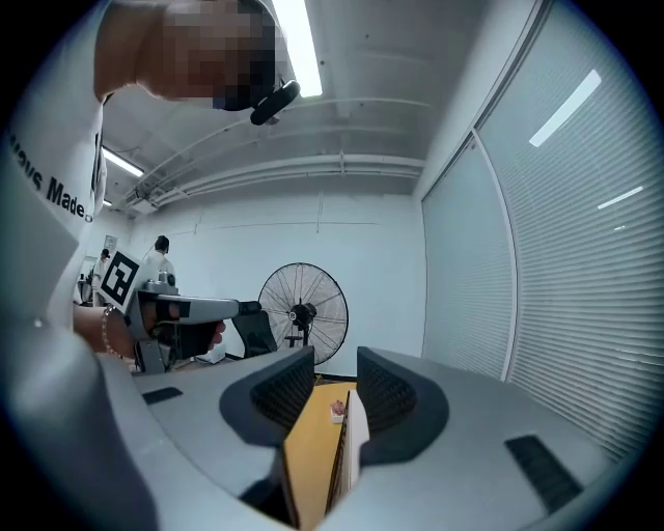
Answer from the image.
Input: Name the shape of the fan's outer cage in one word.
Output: Round
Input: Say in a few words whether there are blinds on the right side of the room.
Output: Yes, behind the glass.
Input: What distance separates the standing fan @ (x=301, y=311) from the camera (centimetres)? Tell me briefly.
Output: 116 centimeters, roughly.
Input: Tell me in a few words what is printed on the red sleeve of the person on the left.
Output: The sleeve is white, not red.
